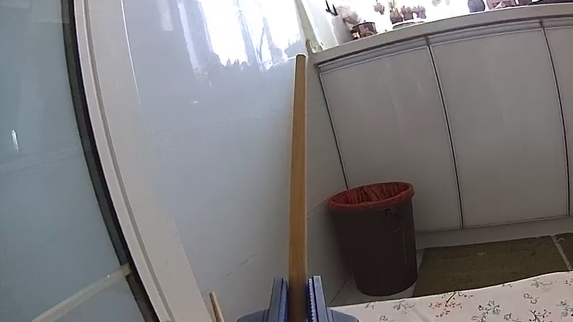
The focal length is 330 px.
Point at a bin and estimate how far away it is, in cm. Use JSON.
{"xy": [371, 218], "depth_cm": 88.0}
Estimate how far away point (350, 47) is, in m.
1.002
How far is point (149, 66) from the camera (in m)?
0.503
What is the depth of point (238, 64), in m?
0.729
